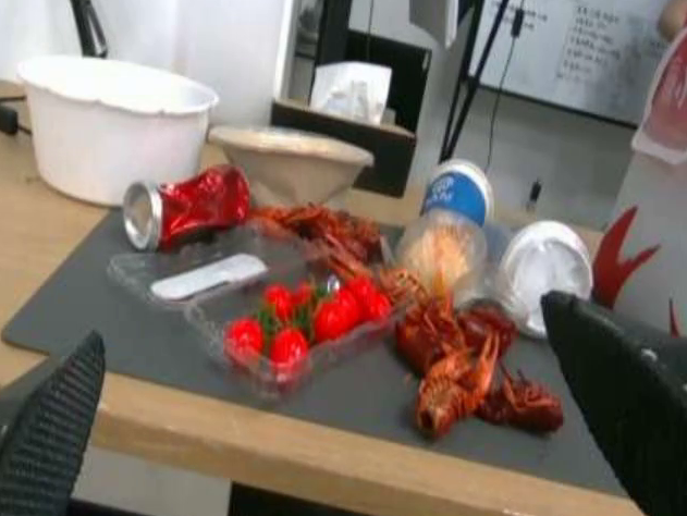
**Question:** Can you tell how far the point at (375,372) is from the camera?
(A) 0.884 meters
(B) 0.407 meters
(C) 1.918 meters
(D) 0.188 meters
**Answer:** B

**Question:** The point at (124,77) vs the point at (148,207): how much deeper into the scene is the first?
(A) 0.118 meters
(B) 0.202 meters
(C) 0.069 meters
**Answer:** B

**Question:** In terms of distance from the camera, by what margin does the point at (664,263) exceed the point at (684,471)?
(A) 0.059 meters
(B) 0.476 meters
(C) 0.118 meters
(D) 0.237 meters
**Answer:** B

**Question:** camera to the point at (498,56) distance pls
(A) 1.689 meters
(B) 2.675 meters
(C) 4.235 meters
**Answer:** B

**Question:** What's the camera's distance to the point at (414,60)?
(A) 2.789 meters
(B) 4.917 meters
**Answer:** A

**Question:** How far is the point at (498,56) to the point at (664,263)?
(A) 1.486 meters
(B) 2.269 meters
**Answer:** B

